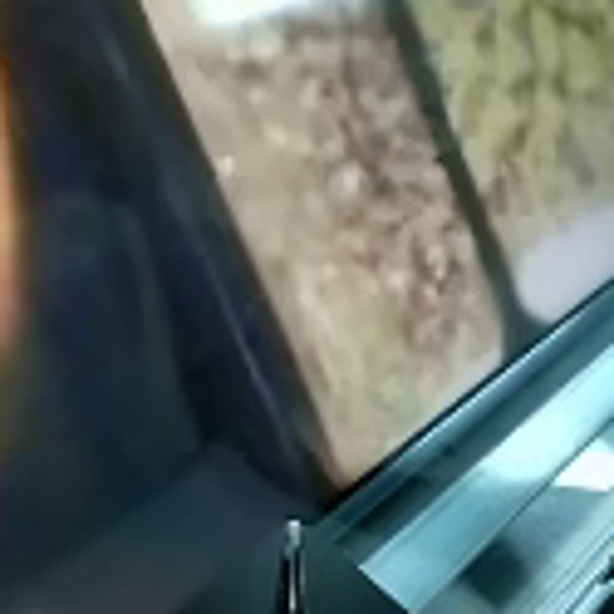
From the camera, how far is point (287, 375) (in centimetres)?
55.2

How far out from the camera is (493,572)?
636 millimetres

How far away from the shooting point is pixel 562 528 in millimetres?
686

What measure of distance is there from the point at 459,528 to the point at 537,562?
0.255 ft

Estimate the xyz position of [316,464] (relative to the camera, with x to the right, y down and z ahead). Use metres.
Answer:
(0.005, 0.075, 0.559)

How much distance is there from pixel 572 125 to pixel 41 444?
43.7 cm

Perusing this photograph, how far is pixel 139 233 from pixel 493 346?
0.825 feet

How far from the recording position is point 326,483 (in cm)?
56.2

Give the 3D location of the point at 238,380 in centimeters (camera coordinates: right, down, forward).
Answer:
(-3.1, 3.3, 52.9)

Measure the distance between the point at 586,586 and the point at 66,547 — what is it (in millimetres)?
335

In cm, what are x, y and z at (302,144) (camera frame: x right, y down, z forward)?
(-0.2, -7.8, 57.8)

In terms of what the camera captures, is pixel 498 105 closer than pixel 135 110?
No

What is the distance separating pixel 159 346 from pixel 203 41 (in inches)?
5.66

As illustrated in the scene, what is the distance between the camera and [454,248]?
0.65 metres

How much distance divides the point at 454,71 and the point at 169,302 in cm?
25.4

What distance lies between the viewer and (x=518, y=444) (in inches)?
26.08

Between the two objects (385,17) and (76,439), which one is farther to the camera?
(385,17)

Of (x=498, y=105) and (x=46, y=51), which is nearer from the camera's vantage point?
(x=46, y=51)

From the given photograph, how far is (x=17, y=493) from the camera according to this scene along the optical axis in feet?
1.45

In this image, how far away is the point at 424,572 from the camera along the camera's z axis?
1.933 feet

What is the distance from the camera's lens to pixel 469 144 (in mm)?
675
